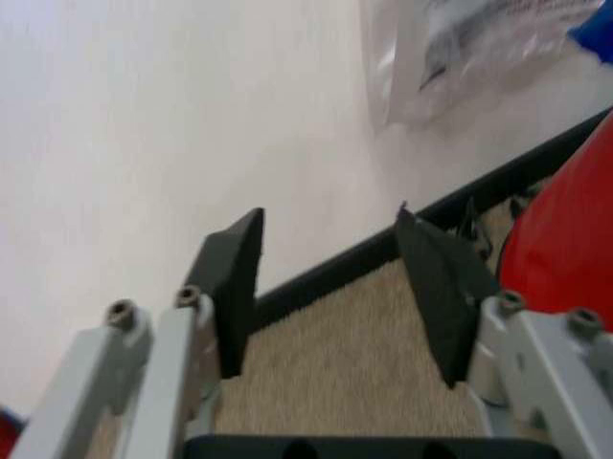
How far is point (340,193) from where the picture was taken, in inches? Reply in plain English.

In this image, the depth of point (340,193) is roughly 16.1 inches.

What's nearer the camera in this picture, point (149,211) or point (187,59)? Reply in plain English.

Of point (149,211) and point (187,59), the camera is closer to point (187,59).

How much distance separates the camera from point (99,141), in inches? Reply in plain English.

From where the picture was taken, point (99,141) is about 13.0 inches away.

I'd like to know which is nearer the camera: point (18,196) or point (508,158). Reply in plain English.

Between point (18,196) and point (508,158), the one that comes first in depth is point (18,196).

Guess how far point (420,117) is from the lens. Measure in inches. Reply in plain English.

From the viewpoint of this photo, point (420,117) is 12.1 inches away.

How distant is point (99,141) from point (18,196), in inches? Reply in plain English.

In the real scene, point (18,196) and point (99,141) are separated by 4.3 inches, point to point.

